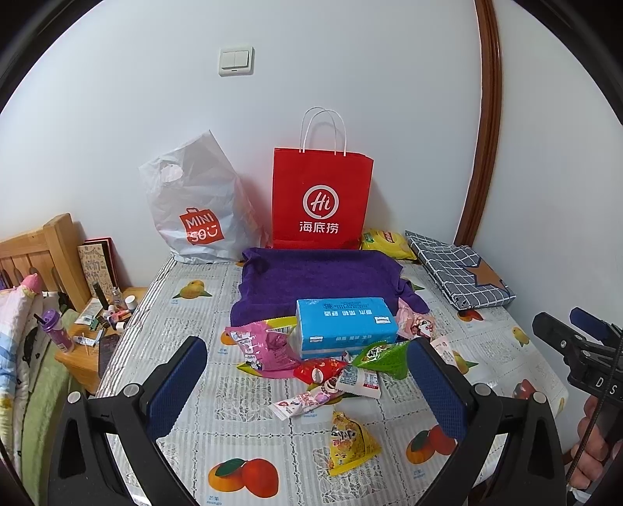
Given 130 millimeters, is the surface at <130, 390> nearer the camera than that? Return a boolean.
True
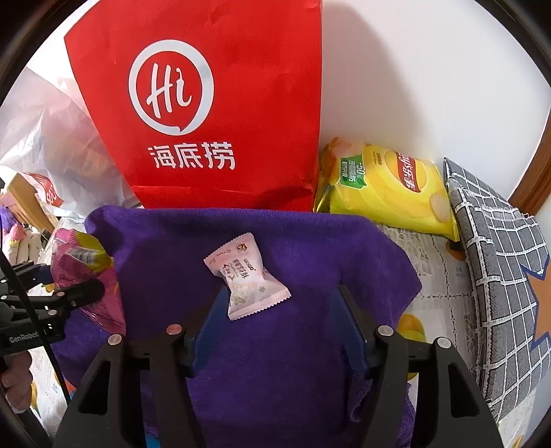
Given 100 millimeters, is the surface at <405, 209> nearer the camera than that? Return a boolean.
False
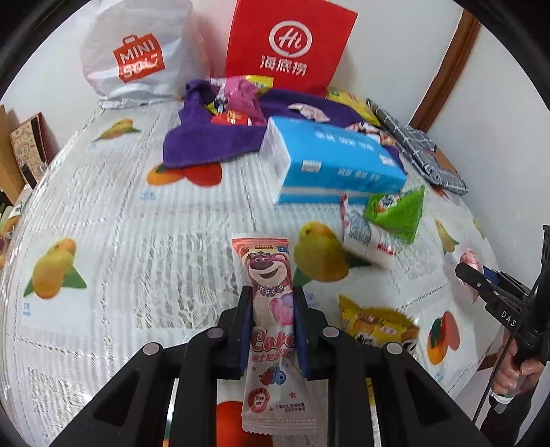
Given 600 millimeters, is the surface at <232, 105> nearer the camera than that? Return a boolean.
True
